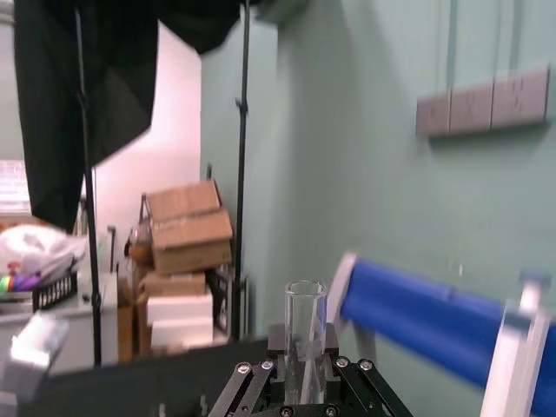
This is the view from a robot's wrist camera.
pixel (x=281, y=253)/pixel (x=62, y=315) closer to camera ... Pixel (x=62, y=315).
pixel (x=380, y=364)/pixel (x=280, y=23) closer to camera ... Pixel (x=380, y=364).
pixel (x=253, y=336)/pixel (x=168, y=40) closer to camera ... Pixel (x=253, y=336).
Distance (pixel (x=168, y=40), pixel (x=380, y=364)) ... 2.53 m.
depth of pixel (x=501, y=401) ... 0.23 m.
